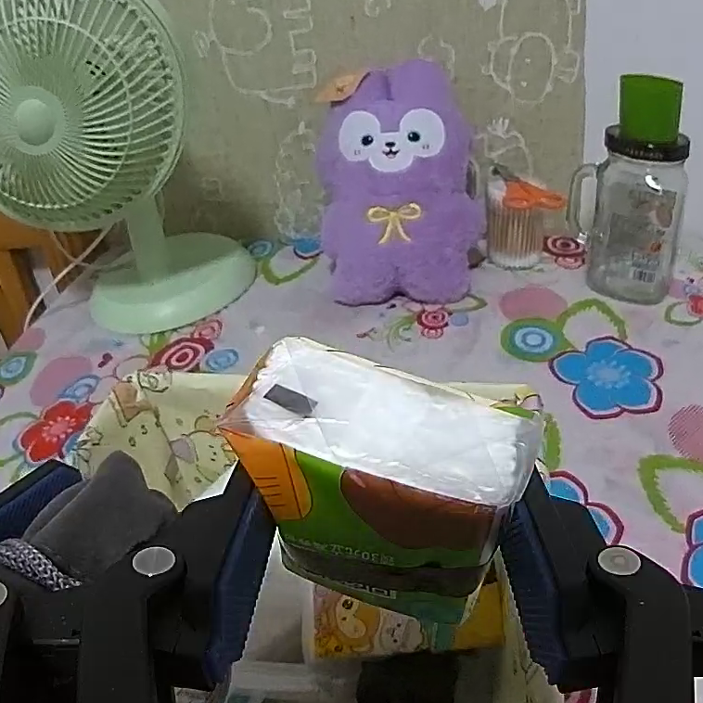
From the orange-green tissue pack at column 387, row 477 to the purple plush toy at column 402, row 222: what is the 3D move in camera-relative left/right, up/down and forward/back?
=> Right: 1.4 cm, up: 9.6 cm, forward: 37.1 cm
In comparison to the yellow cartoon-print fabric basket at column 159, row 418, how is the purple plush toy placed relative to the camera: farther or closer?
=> Farther
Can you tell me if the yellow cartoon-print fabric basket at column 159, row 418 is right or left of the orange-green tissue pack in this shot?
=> Left
